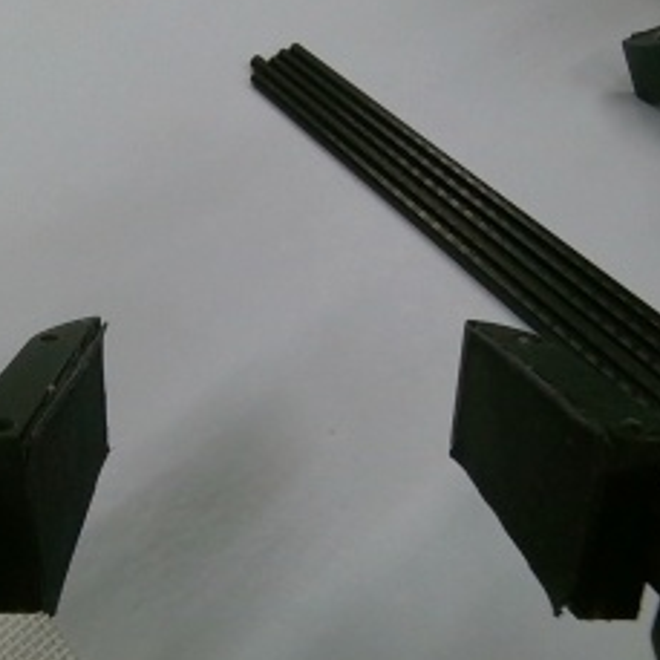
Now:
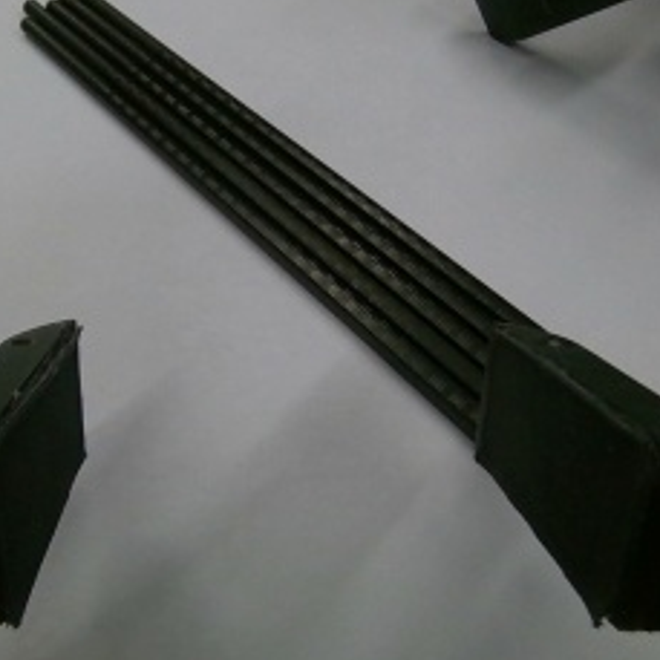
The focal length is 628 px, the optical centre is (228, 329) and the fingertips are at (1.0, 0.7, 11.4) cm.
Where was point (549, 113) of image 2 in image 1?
out of view
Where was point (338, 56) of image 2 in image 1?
[505, 106]
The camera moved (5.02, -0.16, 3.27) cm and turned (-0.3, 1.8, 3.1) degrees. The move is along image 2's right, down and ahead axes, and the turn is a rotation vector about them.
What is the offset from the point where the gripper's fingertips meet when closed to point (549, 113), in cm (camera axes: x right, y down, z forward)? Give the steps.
Same point in image 1: out of view, so can't triangulate
Depth by eye ≈ 16.4 cm
Right of the camera = (x - centre x) × depth / focal length = (549 - 228) × 16.4 / 628 = 8.4 cm
Down from the camera = (y - centre y) × depth / focal length = (113 - 329) × 16.4 / 628 = -5.6 cm
Offset = (right, down, depth) - fingertips = (8.4, -5.6, 16.4) - (1.0, 0.7, 11.4) = (7.4, -6.3, 5.0) cm
Would closing now pinch that exact spot? no
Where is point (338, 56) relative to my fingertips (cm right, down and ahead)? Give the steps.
Same point in image 1: (505, 106)
Lens distortion: small
Corrected for the turn = (505, 106) rotated by (0.3, -1.8, -3.1) degrees = (470, 91)
Parallax in x = 470 - 338 = 132 px
Pixels from centre = 470 - 228 = 242 px
Depth = (focal length × move right - pixels from centre × move ahead) / parallax = (628 × 5.02 - 242 × 3.27) / 132 = (3152.56 - 791.34) / 132 = 2361.22 / 132 = 17.9 cm
Right of the camera = (x - centre x) × depth / focal length = (338 - 228) × 17.9 / 628 = 3.1 cm
Down from the camera = (y - centre y) × depth / focal length = (56 - 329) × 17.9 / 628 = -7.8 cm
Offset = (right, down, depth) - fingertips = (3.1, -7.8, 17.9) - (1.0, 0.7, 11.4) = (2.1, -8.5, 6.5) cm
Would closing now pinch that exact spot? no
